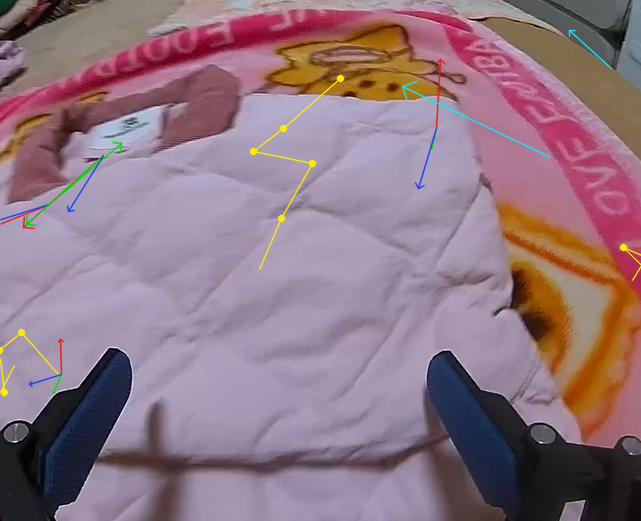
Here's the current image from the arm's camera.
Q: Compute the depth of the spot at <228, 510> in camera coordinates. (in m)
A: 0.119 m.
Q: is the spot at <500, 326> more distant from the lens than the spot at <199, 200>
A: No.
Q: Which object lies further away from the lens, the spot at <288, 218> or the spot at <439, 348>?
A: The spot at <288, 218>.
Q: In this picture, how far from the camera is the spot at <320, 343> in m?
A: 0.136 m.
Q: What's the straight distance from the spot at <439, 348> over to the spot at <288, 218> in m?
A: 0.087 m.
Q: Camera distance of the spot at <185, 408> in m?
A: 0.127 m.
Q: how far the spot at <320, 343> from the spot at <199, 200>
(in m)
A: 0.097 m.
